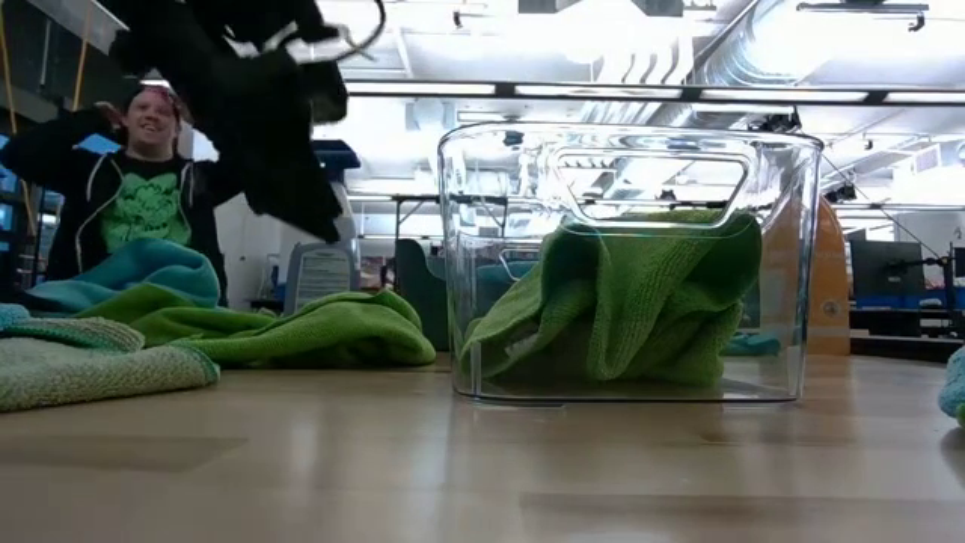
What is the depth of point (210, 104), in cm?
29.0
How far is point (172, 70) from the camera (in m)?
0.361
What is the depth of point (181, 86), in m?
0.353
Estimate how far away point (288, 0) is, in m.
0.379
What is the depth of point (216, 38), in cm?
37.2
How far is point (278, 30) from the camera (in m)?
0.394
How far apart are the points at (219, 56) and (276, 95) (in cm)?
7.4
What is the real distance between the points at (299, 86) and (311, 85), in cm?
6.1
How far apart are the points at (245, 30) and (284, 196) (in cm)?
13.0
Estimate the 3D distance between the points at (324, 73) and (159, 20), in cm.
11.8
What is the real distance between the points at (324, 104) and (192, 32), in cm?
10.2
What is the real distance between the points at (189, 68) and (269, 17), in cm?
7.2
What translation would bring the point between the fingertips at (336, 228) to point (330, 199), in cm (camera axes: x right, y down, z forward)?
0.4, -1.8, -2.7
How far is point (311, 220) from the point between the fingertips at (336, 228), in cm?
3.7
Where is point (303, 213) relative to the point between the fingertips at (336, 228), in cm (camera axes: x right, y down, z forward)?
-3.4, -1.4, 2.4
